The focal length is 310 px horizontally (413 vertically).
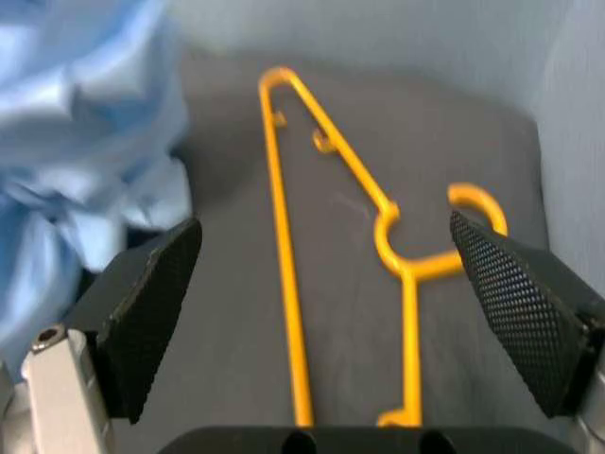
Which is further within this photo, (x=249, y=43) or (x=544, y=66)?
(x=249, y=43)

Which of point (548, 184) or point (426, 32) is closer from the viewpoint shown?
point (548, 184)

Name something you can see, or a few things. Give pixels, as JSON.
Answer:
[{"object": "hanger", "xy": [283, 235]}]

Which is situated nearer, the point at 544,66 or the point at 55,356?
the point at 55,356

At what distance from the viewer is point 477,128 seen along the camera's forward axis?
34.8cm

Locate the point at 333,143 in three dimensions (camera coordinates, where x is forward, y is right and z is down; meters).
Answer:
(0.341, 0.037, -0.071)

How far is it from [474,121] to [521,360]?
1.073 ft

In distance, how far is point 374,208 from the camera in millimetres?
300

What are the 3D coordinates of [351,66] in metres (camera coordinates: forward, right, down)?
(0.437, 0.074, -0.173)

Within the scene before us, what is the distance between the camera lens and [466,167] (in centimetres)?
32.4

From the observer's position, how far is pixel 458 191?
0.298m

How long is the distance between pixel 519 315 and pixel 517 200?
0.867ft

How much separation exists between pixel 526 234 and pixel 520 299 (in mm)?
243

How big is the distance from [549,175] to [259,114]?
0.315m

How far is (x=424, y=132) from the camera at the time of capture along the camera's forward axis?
355mm

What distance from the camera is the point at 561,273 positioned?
81 mm

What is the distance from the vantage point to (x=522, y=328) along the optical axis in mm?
84

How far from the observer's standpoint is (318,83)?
0.419m
